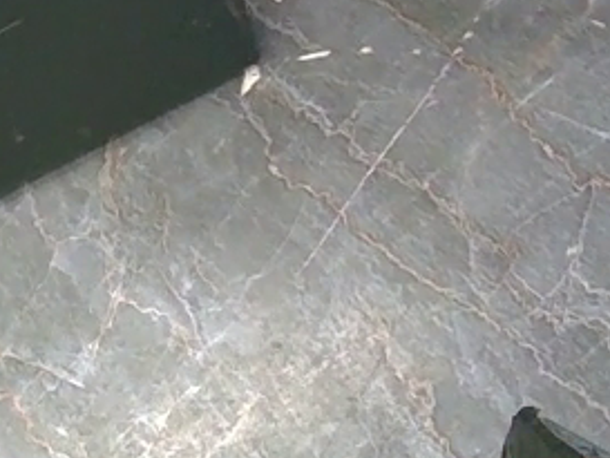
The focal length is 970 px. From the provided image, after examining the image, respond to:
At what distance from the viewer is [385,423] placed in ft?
0.703

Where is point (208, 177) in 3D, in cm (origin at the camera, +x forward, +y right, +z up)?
(24.8, -2.5, 1.3)

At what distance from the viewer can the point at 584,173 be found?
0.219 m

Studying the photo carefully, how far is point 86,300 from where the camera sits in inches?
9.75

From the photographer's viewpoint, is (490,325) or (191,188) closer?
(490,325)

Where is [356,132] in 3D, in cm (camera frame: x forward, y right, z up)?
(23.9, 1.2, 2.3)

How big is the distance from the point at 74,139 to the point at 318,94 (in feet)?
0.213

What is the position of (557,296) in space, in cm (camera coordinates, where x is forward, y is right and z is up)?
(21.2, 5.4, -1.5)

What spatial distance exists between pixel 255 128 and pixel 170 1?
39 millimetres

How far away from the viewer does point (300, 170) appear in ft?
0.789

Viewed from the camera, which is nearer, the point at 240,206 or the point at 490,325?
the point at 490,325

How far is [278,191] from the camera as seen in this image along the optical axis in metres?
0.240

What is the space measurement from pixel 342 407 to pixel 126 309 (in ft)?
0.207

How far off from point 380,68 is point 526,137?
0.132 feet

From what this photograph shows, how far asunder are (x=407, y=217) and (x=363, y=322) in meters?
0.027

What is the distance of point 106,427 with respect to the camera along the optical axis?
0.235 meters

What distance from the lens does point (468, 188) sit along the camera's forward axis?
226mm

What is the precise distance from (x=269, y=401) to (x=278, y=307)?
0.023m

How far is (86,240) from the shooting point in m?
0.253

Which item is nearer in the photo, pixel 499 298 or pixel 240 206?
pixel 499 298

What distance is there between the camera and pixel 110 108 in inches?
9.79
